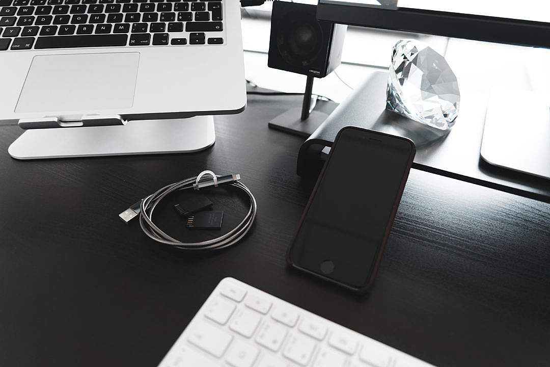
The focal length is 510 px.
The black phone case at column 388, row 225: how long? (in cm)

12.3

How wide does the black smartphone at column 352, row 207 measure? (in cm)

6.8

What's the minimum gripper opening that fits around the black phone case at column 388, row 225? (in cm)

6.7

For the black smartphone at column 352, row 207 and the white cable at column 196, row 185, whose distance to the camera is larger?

white cable

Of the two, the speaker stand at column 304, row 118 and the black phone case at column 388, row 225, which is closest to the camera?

black phone case

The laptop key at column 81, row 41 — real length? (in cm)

9.3

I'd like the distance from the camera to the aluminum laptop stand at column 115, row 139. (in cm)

53.6

